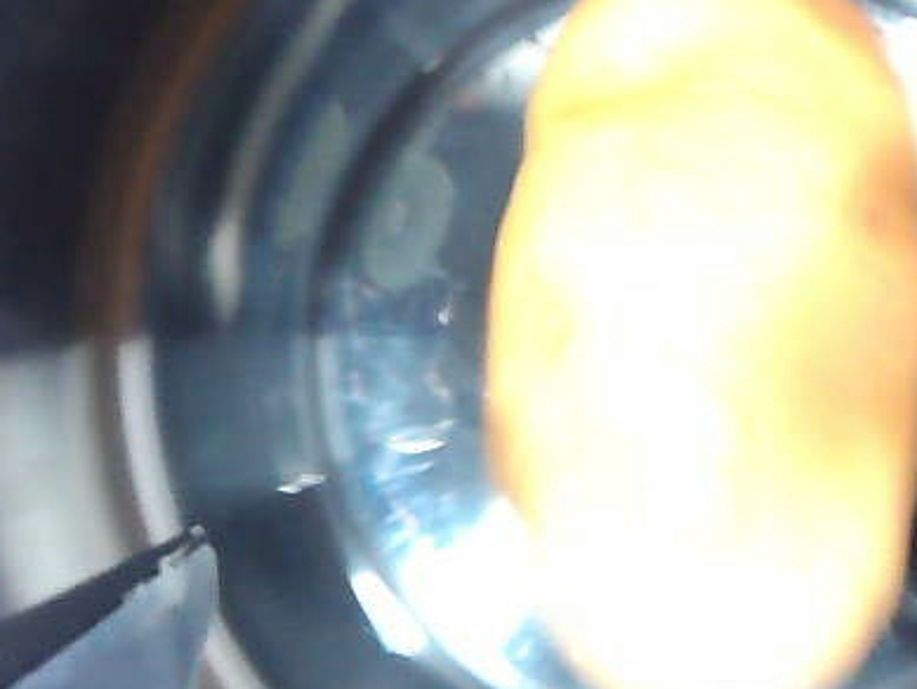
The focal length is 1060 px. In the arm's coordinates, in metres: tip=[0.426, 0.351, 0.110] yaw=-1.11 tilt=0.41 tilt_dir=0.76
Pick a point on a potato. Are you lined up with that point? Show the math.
Potato: pixel (717, 333)
Where the gripper would land: (602, 560)
Gap right in the picture: about 0.015 m
Gap up in the picture: about 0.027 m
Picture right, in the arm's axes = (cos(yaw), sin(yaw)) = (cos(-1.11), sin(-1.11)) = (0.445, -0.896)
Picture up, in the arm's axes = (-sin(yaw), cos(yaw)) = (0.896, 0.445)
Move = gap right * picture right + gap up * picture up = 0.015 * (0.445, -0.896) + 0.027 * (0.896, 0.445) = (0.031, -0.001) m
New position = tip + move = (0.426, 0.351) + (0.031, -0.001) = (0.457, 0.350) m
Length of the move = sqrt(0.031^2 + (-0.001)^2) = 0.031 m
Lined up (within 0.02 m)? 0.031 >= 0.02, so no
